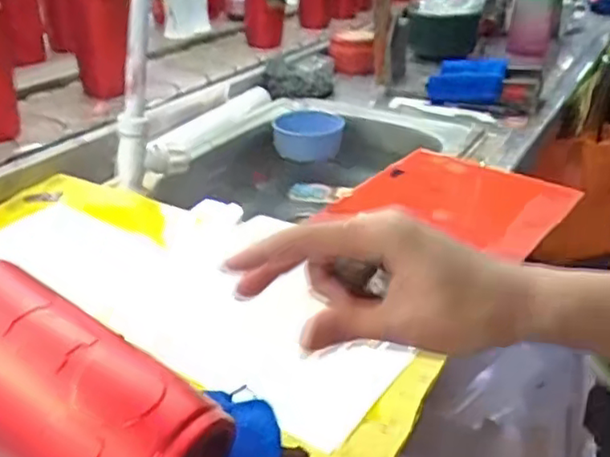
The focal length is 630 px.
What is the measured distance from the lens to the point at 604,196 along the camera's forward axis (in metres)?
1.26

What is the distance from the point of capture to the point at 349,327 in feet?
0.97

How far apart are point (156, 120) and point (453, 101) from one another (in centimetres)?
49.9

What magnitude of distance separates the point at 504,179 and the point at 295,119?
35.9cm

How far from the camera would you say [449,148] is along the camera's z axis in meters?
0.92

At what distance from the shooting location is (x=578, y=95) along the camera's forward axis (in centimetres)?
109.6

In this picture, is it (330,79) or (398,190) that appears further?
(330,79)

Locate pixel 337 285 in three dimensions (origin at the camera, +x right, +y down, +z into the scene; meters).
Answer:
(0.018, 0.032, 0.349)

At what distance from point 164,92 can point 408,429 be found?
0.84 meters

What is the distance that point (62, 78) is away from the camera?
3.320 ft

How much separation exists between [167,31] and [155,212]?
703mm

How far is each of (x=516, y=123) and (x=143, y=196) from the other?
25.90 inches

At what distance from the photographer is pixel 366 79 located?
1216 mm

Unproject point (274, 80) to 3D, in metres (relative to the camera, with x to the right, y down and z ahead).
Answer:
(-0.053, -0.259, 1.093)

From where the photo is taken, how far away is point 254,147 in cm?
98.4

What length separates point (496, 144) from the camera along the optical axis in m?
0.94

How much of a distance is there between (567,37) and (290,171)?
50.24 inches

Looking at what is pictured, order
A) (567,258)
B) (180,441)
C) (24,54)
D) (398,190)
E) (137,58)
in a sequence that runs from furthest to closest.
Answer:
(567,258)
(24,54)
(398,190)
(137,58)
(180,441)

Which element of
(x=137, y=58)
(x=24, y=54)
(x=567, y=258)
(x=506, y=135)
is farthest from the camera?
(x=567, y=258)

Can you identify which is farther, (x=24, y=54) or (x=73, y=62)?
(x=24, y=54)

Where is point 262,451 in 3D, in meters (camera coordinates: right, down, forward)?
(-0.023, 0.121, 0.338)

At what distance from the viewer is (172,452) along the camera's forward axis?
0.29 m

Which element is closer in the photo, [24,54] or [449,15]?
[24,54]
